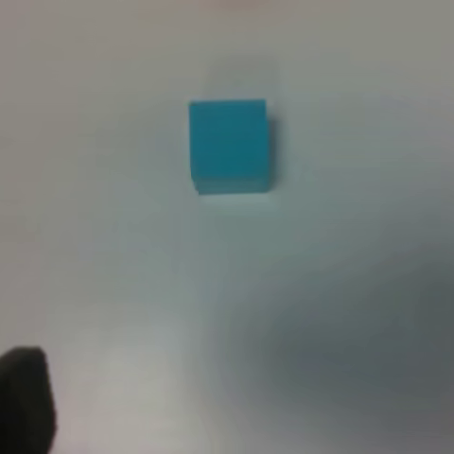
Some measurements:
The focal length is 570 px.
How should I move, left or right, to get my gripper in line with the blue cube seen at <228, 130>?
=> That's left.
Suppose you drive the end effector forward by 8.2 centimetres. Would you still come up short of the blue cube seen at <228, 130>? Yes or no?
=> yes
